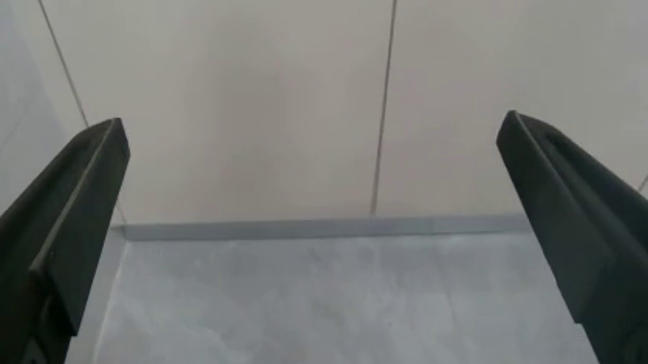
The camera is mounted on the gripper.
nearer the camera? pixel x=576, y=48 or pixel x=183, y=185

Pixel x=576, y=48.

